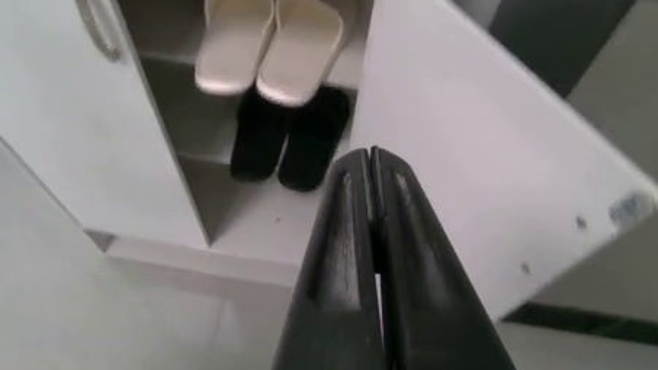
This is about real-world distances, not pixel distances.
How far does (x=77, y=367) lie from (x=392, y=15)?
1020 mm

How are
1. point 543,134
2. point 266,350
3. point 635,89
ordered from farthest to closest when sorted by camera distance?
1. point 266,350
2. point 635,89
3. point 543,134

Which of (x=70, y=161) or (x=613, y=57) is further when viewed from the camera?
(x=70, y=161)

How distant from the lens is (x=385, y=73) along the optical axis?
1.551 feet

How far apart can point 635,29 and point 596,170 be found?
0.186m

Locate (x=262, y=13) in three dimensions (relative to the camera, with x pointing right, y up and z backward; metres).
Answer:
(-0.088, 0.225, -0.626)

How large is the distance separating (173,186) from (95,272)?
494 mm

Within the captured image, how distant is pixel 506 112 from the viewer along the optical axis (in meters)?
0.356

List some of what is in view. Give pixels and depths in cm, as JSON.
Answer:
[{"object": "white slippers", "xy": [269, 37], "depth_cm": 63.1}, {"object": "open door", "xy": [484, 179], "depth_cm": 41.8}, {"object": "black slippers", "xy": [288, 134], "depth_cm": 84.8}]

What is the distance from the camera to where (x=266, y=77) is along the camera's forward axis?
58.6 cm

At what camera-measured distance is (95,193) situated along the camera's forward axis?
83.6cm

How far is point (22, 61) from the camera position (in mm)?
556

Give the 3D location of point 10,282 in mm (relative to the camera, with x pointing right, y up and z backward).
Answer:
(-731, -224, -1096)

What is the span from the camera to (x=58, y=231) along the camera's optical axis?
1.150 meters

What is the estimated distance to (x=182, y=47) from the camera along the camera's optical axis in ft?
2.026

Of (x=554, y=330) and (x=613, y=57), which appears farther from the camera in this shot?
(x=554, y=330)

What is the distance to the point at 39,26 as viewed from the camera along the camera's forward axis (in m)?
0.505

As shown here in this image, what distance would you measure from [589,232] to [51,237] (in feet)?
3.857
